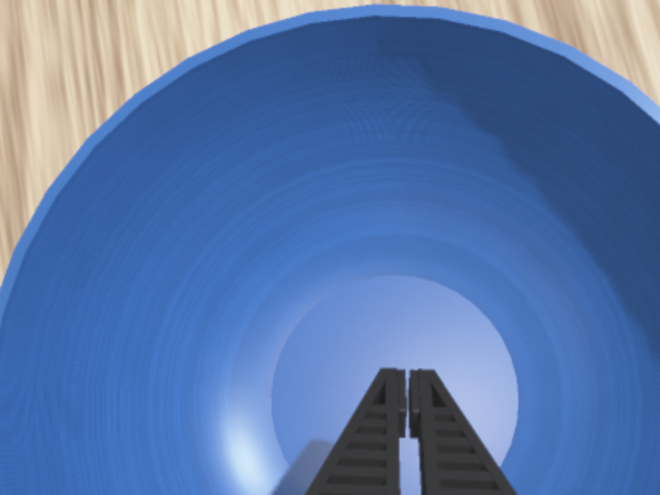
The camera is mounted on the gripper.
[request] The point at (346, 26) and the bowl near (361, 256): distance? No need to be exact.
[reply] 7 centimetres.
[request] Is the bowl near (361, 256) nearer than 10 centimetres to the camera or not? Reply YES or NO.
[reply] NO.
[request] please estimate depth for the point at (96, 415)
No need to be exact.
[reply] 21 centimetres.
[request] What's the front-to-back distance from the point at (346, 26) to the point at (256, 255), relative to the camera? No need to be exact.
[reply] 4 centimetres.
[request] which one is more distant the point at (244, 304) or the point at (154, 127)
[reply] The point at (244, 304).
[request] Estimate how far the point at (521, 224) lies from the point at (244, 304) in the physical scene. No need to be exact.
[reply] 9 centimetres.
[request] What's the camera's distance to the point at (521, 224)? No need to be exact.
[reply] 22 centimetres.
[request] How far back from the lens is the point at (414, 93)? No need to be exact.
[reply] 21 centimetres.
